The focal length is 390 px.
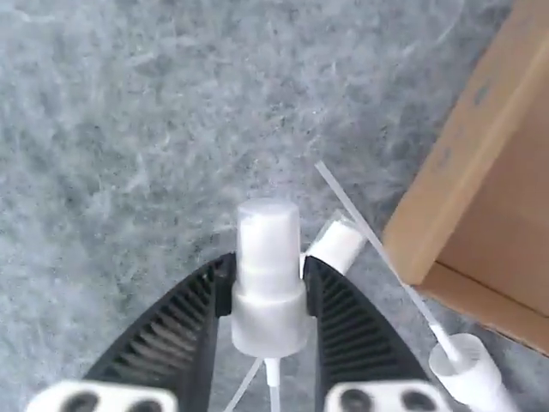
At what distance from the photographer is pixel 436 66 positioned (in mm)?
149

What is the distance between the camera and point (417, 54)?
0.150m

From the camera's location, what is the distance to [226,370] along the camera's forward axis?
18.4 centimetres

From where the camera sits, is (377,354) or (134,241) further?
(134,241)

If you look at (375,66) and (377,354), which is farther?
(375,66)

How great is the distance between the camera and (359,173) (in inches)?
6.28

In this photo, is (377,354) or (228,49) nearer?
(377,354)

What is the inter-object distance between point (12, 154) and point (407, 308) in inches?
7.56

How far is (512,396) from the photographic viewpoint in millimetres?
179

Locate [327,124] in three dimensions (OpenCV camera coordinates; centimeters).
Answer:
(1.8, -3.4, 15.8)

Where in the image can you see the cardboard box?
(463, 190)

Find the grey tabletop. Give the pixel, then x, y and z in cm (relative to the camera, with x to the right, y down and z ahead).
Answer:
[112, 129], at (-7.4, -3.4, 17.0)

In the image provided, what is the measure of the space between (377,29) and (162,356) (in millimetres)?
136

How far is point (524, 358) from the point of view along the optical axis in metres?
0.173

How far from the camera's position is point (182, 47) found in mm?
161

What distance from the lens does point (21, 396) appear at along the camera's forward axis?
0.205 metres

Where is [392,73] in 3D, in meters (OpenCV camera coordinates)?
(0.043, -0.052, 0.152)

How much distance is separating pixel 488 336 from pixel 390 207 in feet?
0.249

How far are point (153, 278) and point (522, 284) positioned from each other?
161 mm
